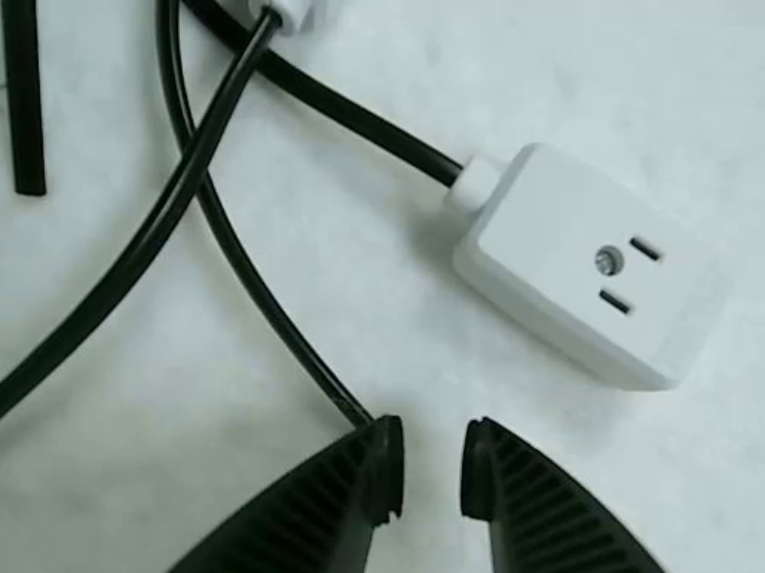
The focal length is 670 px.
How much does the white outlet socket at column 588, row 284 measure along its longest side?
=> 0.056 m
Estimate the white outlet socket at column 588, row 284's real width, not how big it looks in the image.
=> 0.038 m
